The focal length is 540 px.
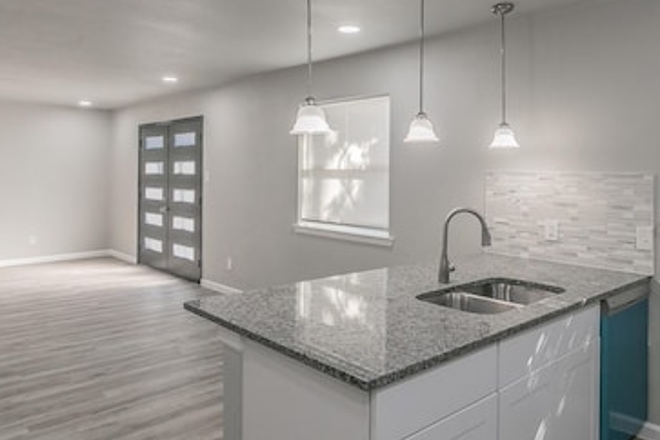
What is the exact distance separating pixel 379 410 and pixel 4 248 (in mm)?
8374

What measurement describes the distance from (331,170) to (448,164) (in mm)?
1428

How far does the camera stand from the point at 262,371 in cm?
185

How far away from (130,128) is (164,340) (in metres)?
4.89

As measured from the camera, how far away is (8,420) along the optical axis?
3240mm

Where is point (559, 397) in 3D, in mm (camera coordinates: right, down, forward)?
(955, 733, 2273)

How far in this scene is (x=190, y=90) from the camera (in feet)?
22.0

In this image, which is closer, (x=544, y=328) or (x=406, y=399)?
(x=406, y=399)

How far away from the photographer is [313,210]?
5271 mm

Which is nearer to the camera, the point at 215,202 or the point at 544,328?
the point at 544,328

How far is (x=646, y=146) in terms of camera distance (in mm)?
2885

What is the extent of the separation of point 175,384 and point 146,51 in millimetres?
2732

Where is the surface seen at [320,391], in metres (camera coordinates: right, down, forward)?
(-0.02, 0.50, 1.62)

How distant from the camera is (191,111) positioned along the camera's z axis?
6.91 m

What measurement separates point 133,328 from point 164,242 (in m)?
2.88

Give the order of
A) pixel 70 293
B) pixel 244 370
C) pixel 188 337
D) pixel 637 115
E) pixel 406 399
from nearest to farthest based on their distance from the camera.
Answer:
pixel 406 399 → pixel 244 370 → pixel 637 115 → pixel 188 337 → pixel 70 293

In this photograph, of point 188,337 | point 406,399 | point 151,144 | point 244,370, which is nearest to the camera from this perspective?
point 406,399

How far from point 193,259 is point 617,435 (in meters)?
5.44

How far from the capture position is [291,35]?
13.0ft

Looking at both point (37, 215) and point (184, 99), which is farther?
point (37, 215)

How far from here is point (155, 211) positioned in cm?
805

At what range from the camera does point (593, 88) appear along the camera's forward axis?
3.08 meters

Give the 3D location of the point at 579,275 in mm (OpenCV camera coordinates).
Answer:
(1348, 295, 2911)
